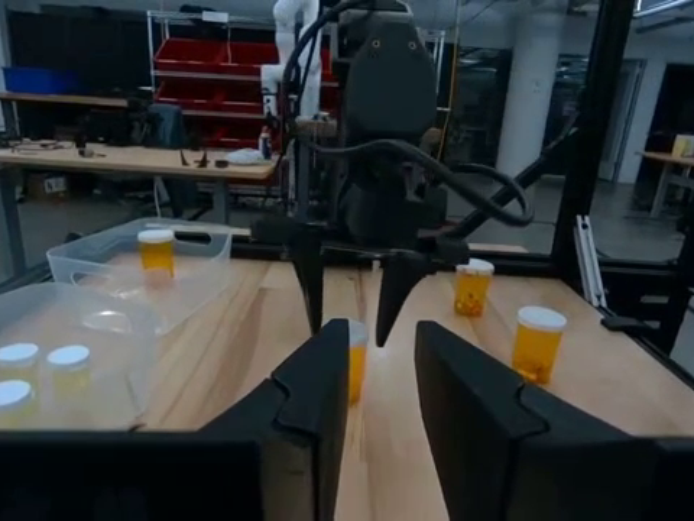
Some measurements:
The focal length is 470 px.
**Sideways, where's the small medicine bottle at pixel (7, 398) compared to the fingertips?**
left: 8.8 inches

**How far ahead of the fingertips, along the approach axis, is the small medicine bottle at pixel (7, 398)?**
5.8 inches

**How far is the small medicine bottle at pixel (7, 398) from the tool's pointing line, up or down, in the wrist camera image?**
down: 4.8 inches

